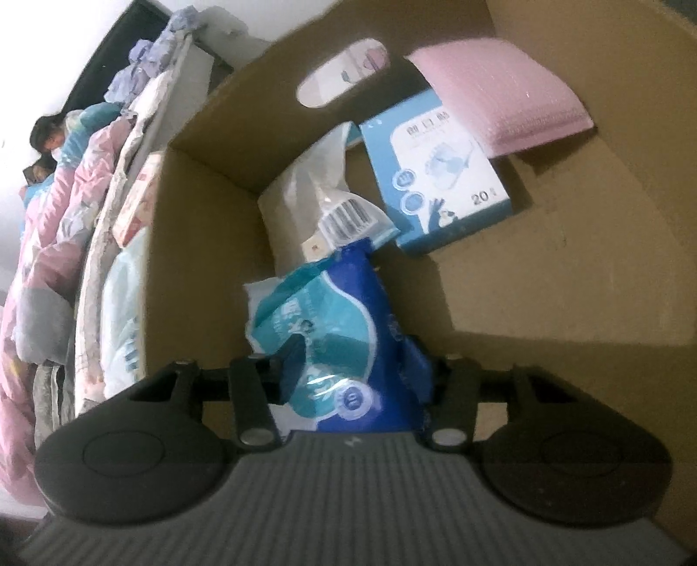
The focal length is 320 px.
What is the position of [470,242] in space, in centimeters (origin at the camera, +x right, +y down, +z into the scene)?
(6.6, -1.4, 17.5)

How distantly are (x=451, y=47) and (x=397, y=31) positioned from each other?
4.0 centimetres

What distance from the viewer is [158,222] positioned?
168 mm

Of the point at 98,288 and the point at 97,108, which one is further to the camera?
the point at 97,108

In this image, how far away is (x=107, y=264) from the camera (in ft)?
1.60

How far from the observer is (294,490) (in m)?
0.04

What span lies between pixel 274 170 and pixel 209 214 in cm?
7.7

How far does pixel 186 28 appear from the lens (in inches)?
42.41

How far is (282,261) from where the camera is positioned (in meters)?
0.23

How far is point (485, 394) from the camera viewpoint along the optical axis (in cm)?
8.1

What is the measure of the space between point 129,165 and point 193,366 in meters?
0.85

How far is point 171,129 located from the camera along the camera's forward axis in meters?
0.87

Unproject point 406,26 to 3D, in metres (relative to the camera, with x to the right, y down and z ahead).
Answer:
(0.037, -0.170, 0.180)

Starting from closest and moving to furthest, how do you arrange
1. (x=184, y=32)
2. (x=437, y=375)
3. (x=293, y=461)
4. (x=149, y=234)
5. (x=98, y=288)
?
(x=293, y=461)
(x=437, y=375)
(x=149, y=234)
(x=98, y=288)
(x=184, y=32)

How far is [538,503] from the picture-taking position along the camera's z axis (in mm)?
36

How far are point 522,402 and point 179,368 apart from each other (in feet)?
0.29

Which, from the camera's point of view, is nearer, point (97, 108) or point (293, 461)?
point (293, 461)

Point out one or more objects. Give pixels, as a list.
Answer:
- barcode [350, 219]
- cardboard box [566, 270]
- blue mask box [440, 183]
